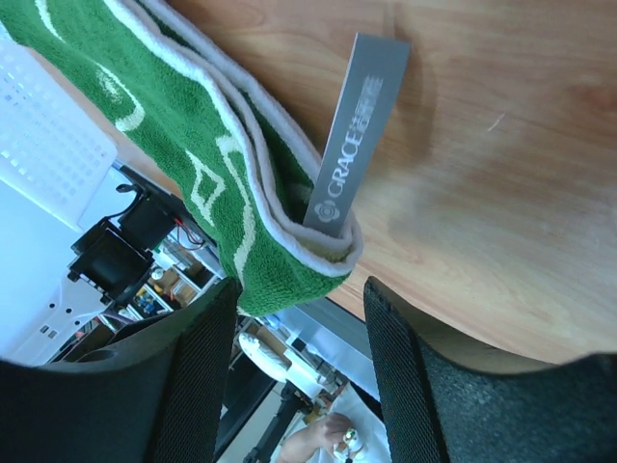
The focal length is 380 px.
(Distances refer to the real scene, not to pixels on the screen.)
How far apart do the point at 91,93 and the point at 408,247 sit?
7.68 inches

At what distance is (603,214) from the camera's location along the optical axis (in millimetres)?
81

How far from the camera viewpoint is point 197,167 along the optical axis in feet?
0.648

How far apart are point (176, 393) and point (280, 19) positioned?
9.5cm

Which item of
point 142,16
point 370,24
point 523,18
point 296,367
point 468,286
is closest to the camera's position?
point 523,18

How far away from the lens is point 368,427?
1.011 meters

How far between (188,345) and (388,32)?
3.21 inches

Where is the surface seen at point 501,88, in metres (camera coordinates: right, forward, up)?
(0.039, 0.074, 0.028)

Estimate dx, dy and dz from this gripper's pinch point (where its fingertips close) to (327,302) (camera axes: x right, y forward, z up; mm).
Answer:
(23, 201, -47)

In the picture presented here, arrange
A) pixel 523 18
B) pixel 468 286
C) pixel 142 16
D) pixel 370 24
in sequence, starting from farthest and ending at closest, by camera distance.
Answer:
pixel 468 286 → pixel 142 16 → pixel 370 24 → pixel 523 18

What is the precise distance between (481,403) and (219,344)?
0.076 metres

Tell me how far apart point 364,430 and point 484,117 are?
1101mm

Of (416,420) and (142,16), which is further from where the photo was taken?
(142,16)

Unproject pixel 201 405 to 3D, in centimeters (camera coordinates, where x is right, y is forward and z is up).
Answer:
(-2.5, 9.1, -4.3)

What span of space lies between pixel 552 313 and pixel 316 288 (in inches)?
3.13

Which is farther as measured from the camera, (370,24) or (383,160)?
(383,160)

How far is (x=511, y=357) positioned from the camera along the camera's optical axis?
6.8 centimetres

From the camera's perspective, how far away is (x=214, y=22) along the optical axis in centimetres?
12.2

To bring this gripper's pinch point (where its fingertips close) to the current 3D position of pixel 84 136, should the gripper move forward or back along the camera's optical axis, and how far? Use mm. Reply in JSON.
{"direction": "forward", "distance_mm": 264}

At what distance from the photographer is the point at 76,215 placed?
0.417 m

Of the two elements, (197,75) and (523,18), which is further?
(197,75)

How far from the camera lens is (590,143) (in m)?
0.070

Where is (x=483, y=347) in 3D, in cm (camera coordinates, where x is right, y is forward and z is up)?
(3.7, 7.7, -2.4)

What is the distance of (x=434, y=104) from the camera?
8.8cm

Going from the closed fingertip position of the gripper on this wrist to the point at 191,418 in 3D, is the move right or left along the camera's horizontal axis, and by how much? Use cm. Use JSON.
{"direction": "left", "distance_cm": 2.5}

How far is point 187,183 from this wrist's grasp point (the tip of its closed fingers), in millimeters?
106

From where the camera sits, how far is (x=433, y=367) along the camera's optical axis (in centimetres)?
6.8
